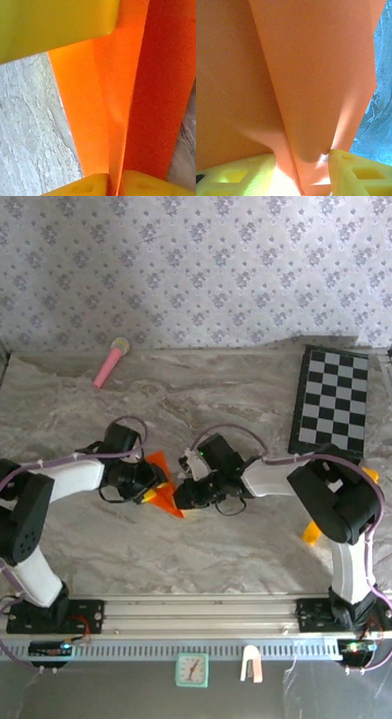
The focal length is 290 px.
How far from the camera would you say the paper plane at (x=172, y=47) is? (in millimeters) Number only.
77
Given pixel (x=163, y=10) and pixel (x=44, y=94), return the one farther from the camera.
pixel (x=44, y=94)
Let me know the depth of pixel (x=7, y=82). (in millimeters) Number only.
160
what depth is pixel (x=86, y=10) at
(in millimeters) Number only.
65
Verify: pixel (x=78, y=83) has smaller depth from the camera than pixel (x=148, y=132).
nope
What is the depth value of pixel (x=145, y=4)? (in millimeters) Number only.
80
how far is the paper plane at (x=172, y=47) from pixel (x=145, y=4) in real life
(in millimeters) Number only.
15
